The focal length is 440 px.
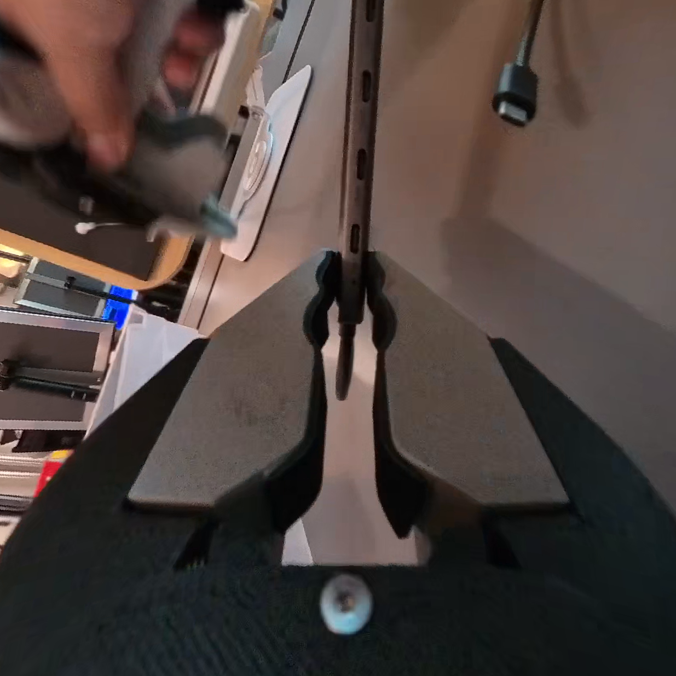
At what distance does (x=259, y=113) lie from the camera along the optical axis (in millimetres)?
521

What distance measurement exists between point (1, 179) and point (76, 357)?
0.51 metres

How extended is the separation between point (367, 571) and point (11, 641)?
4.1 cm

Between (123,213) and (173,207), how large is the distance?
0.086 feet

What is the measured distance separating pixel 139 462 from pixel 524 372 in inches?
2.78

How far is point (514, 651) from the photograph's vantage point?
49mm

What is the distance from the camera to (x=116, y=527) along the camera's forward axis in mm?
65

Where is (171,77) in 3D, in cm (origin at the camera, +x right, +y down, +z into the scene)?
(-7.1, -11.3, 18.1)

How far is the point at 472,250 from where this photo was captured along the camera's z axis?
0.596 ft

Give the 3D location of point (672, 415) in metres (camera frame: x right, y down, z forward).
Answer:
(0.083, 0.018, 0.109)

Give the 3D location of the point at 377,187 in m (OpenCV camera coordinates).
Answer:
(0.025, -0.096, 0.266)

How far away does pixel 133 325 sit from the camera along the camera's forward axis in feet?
1.04

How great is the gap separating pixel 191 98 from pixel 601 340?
394 millimetres

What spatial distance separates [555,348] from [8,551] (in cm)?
13.9

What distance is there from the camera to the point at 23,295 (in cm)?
181.4

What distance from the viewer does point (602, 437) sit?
74 millimetres

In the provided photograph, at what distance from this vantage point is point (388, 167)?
260 millimetres

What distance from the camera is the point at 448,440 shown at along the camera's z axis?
2.94 inches
